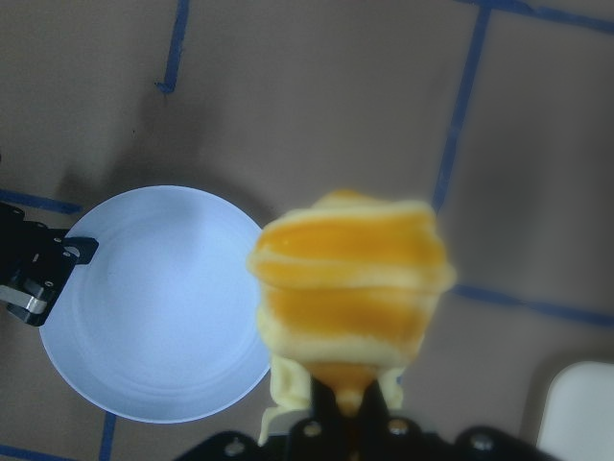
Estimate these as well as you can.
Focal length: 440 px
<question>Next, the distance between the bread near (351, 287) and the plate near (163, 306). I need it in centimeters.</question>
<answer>30.5 cm</answer>
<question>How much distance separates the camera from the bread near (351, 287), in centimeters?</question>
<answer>13.0 cm</answer>
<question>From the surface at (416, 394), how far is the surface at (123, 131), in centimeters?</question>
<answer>34.6 cm</answer>
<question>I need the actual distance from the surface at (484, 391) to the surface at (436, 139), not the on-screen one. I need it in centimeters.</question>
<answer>22.8 cm</answer>
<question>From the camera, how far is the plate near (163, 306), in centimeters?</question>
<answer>39.3 cm</answer>
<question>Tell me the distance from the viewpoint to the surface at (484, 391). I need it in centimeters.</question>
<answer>39.8 cm</answer>
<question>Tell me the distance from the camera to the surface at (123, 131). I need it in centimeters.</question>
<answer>37.8 cm</answer>
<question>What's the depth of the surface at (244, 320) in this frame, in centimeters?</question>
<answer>38.9 cm</answer>
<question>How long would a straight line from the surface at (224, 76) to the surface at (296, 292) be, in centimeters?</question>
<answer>28.8 cm</answer>
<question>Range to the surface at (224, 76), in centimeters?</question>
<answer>37.1 cm</answer>
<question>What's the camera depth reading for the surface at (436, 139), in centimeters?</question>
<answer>37.3 cm</answer>
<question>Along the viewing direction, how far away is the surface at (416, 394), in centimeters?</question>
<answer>39.9 cm</answer>
